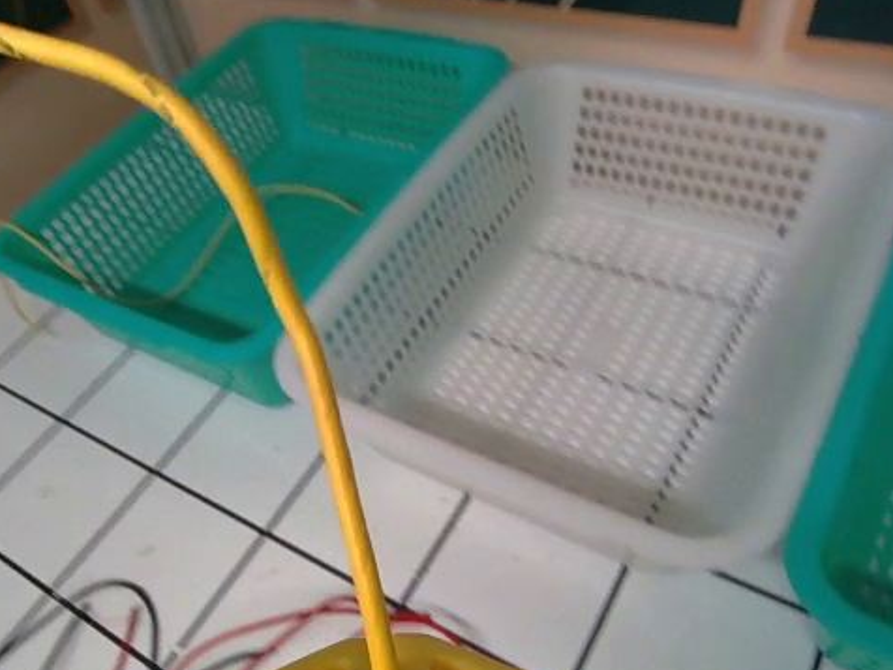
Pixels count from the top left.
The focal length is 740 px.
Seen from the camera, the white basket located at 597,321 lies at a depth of 51.8cm.
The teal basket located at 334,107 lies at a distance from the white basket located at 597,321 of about 33.2cm.
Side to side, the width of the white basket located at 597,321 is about 26.8cm.
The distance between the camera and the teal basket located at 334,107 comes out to 68.3cm.
